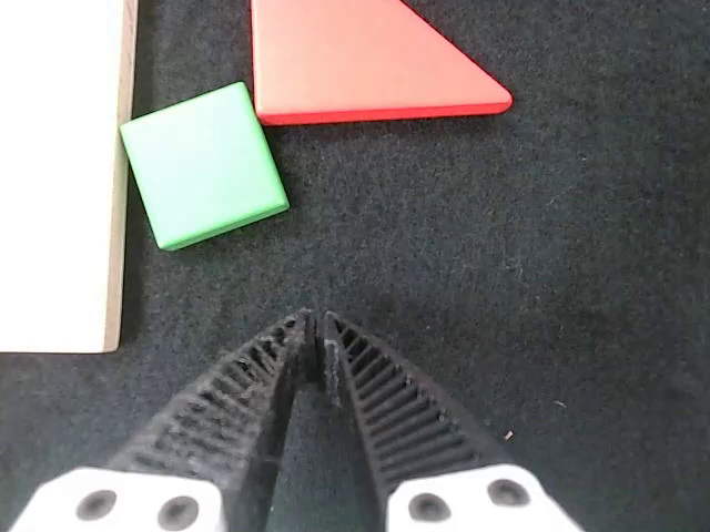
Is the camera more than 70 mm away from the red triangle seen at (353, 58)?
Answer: yes
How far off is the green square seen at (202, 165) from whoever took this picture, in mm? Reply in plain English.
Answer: It's 143 mm away.
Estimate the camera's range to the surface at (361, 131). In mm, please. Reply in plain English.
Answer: About 152 mm from the camera.
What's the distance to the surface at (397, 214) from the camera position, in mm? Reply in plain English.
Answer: I'd say 149 mm.
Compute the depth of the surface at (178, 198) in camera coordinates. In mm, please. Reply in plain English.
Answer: 142 mm.
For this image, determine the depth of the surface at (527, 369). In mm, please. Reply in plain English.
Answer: Somewhere near 145 mm.
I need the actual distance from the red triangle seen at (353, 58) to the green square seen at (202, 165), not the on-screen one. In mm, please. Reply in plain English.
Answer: Estimated: 54 mm.
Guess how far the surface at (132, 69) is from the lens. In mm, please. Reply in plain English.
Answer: About 152 mm from the camera.
